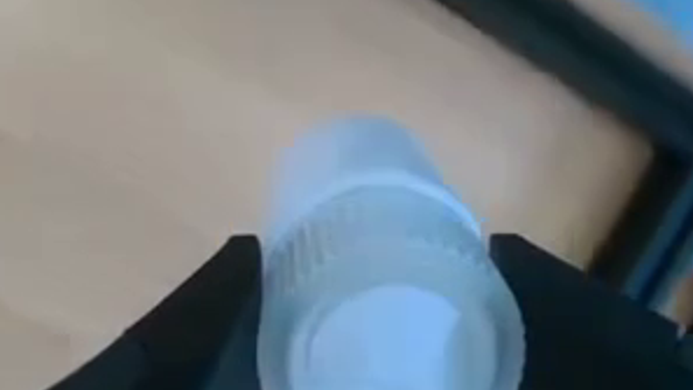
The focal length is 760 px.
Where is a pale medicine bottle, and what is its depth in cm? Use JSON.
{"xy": [383, 332], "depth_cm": 8.3}
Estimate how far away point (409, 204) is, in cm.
9.4
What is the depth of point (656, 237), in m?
0.254
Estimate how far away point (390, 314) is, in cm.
8.2
